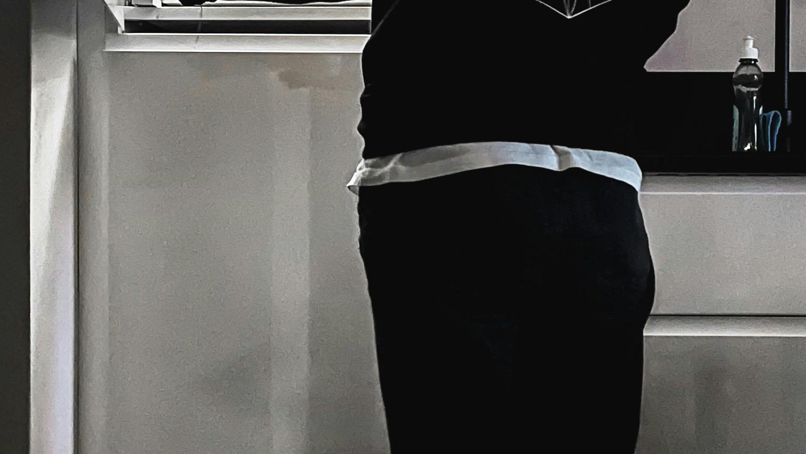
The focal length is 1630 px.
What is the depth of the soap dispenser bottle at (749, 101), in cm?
251.6
